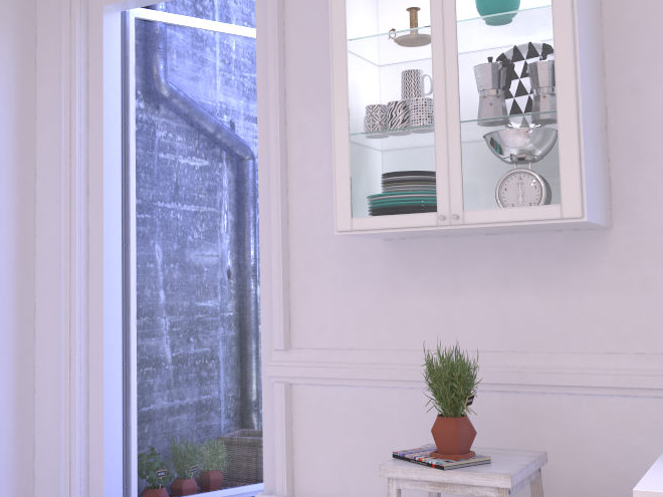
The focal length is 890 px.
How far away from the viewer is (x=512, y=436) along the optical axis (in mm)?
3076

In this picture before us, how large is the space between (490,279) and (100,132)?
1960 millimetres

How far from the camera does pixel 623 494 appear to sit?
2.91m

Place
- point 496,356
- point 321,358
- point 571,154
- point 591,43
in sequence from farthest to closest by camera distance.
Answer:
point 321,358, point 496,356, point 591,43, point 571,154

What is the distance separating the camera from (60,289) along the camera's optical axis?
4.06 metres

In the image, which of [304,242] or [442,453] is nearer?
[442,453]

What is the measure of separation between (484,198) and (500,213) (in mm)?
69

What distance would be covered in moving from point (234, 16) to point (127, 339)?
2221mm

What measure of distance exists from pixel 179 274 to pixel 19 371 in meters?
0.86

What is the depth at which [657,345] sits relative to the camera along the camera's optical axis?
287 cm

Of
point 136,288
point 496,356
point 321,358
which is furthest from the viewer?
point 136,288

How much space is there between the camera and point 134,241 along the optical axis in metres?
4.18

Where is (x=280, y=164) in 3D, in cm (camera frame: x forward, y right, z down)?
(348, -20, -33)

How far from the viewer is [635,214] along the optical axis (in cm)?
291

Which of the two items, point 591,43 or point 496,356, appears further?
point 496,356

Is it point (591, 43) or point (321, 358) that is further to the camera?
point (321, 358)

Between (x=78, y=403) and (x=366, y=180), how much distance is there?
73.5 inches

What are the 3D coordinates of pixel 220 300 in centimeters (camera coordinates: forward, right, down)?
(448, -56, 26)

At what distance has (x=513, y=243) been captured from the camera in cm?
309

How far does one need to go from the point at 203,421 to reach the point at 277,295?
119 centimetres

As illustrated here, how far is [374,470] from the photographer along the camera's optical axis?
3.31 meters

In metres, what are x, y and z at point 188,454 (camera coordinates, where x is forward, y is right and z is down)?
(4.33, -0.69, 0.99)

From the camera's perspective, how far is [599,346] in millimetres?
2953
